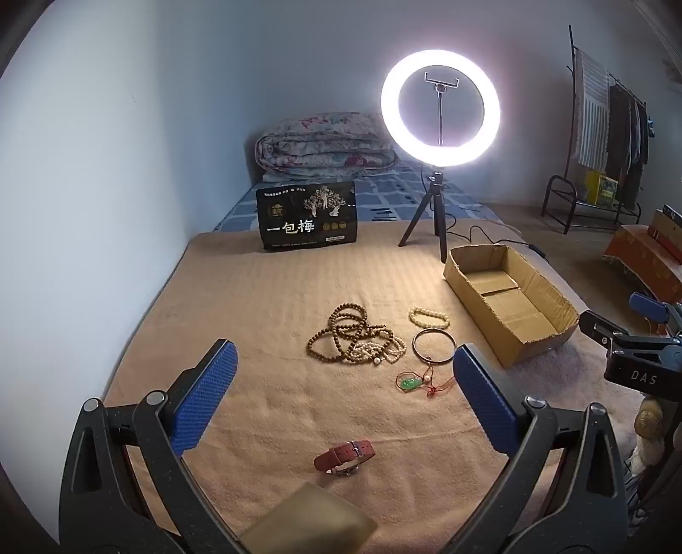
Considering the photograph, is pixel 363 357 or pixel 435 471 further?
pixel 363 357

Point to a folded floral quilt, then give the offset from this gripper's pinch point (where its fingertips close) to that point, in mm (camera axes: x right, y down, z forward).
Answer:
[325, 144], offset (-79, -637, 1042)

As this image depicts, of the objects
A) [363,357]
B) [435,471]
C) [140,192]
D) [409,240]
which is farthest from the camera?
[409,240]

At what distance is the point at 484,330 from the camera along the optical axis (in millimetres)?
375

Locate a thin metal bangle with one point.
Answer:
(434, 346)

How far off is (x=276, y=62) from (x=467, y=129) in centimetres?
140.0

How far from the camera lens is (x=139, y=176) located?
1.381 ft

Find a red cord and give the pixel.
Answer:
(431, 389)

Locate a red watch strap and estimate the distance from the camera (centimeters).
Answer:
[344,457], 20.5 centimeters

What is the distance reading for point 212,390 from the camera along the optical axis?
83mm

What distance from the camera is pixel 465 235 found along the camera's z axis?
677 millimetres

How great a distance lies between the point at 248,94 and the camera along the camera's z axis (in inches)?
42.40

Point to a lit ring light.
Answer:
(440, 112)

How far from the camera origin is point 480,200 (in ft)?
6.112

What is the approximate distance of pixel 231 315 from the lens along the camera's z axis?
442mm

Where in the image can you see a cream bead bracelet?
(429, 318)

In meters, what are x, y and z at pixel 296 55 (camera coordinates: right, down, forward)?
(-0.281, -1.299, 1.189)

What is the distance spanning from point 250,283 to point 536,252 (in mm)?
758

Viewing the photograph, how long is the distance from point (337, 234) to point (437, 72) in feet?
1.466

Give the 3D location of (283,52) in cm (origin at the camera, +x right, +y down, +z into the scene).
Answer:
(-36.1, -132.6, 116.8)

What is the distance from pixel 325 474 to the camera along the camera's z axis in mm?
228

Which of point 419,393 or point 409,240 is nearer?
point 419,393

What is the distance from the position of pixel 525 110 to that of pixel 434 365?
7.148 ft
